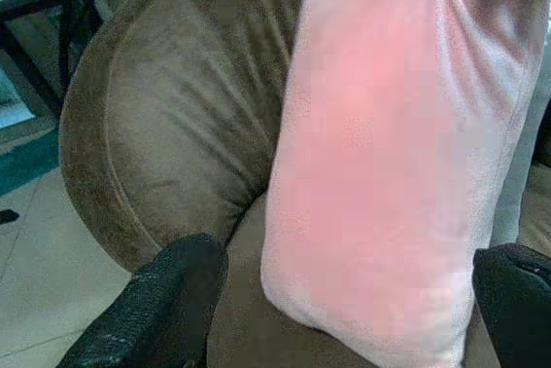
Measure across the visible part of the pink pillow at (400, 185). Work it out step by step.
Actual size: about 21.7 cm
Opposite edges: (274, 161), (495, 204)
Size in the image = sqrt((495 - 274)^2 + (204 - 161)^2) = 225 px
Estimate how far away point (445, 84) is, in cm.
30.4
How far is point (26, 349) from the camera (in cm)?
106.9
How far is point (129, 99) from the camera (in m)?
0.520
